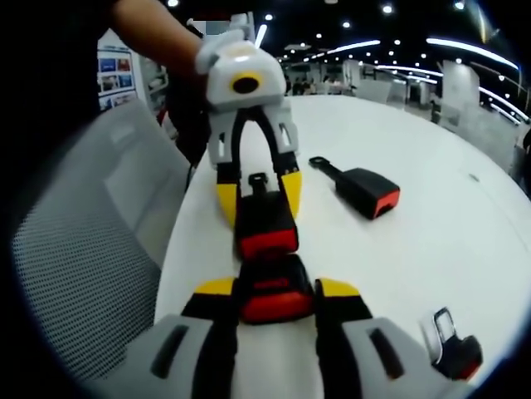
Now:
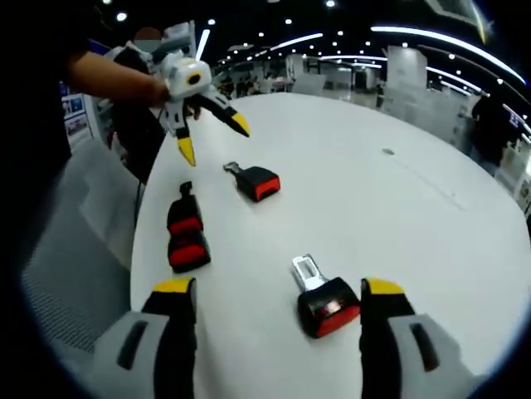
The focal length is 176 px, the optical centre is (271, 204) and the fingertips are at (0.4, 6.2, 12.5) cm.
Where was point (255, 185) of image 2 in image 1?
[377, 198]
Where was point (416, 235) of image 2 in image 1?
out of view
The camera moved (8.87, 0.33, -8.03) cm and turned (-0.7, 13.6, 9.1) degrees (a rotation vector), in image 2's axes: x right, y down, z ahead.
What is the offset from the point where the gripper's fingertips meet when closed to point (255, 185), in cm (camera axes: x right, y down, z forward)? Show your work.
In image 1: (377, 198)
Lens distortion: too large to triangulate
Estimated depth ≈ 25.7 cm
Right of the camera = (x - centre x) × depth / focal length = (255 - 271) × 25.7 / 176 = -2.3 cm
Down from the camera = (y - centre y) × depth / focal length = (185 - 204) × 25.7 / 176 = -2.8 cm
From the fingertips = (right, down, depth) - fingertips = (-2.3, -2.8, 25.7) - (0.4, 6.2, 12.5) = (-2.7, -9.0, 13.2) cm
Would closing now pinch that exact spot? no
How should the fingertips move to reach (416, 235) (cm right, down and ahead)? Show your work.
In image 1: out of view, so can't triangulate
Estimated depth ≈ 19.2 cm
Right of the camera ≈ 21.4 cm
Down from the camera ≈ 4.5 cm
From the fingertips = (right, down, depth) - fingertips = (21.4, 4.5, 19.2) - (0.4, 6.2, 12.5) = (21.0, -1.7, 6.7) cm
Would closing now pinch that exact spot? no
